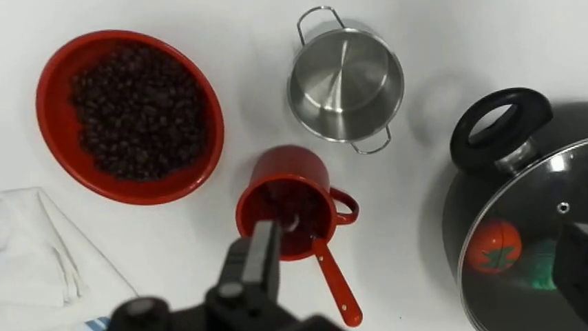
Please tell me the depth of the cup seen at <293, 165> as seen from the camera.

From the lens, the cup seen at <293, 165> is about 448 millimetres away.

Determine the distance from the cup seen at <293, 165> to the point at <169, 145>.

As the crow flies, the cup seen at <293, 165> to the point at <169, 145> is 128 millimetres.

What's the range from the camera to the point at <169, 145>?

Looking through the camera, the point at <169, 145> is about 492 millimetres away.

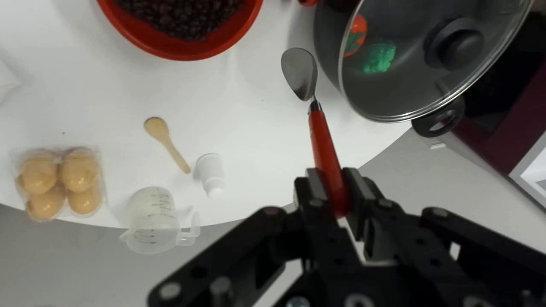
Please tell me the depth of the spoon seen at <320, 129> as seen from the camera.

From the lens, the spoon seen at <320, 129> is about 187 millimetres away.

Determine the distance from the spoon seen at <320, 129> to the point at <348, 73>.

As the crow flies, the spoon seen at <320, 129> to the point at <348, 73> is 291 millimetres.

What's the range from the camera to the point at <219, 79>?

Looking through the camera, the point at <219, 79> is about 435 millimetres away.

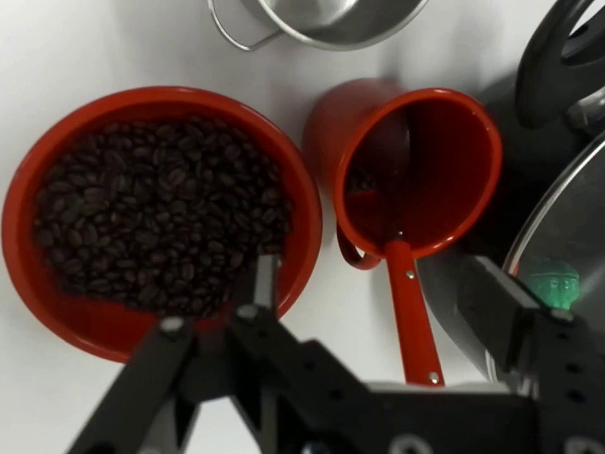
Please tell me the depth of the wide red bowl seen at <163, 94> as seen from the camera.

From the lens, the wide red bowl seen at <163, 94> is about 212 millimetres away.

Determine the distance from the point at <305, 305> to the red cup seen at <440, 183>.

As the crow flies, the point at <305, 305> to the red cup seen at <440, 183> is 141 millimetres.

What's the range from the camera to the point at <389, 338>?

Looking through the camera, the point at <389, 338> is about 389 millimetres away.

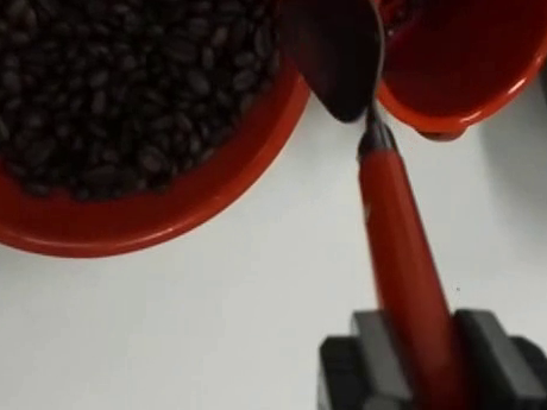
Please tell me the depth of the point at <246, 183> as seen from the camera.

From the lens, the point at <246, 183> is about 343 millimetres away.

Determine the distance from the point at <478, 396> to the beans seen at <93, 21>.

As the crow flies, the point at <478, 396> to the beans seen at <93, 21> is 242 millimetres.

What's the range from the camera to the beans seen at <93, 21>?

Looking through the camera, the beans seen at <93, 21> is about 337 millimetres away.

